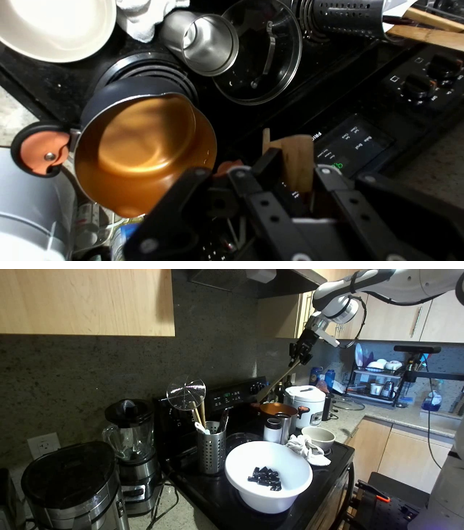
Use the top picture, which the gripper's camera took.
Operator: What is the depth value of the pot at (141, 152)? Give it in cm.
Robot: 51.0 cm
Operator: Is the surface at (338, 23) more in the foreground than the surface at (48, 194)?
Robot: no
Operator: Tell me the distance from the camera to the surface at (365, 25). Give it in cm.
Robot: 49.9 cm
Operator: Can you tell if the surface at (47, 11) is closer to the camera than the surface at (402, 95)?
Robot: yes
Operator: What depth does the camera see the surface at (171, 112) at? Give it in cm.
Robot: 49.1 cm
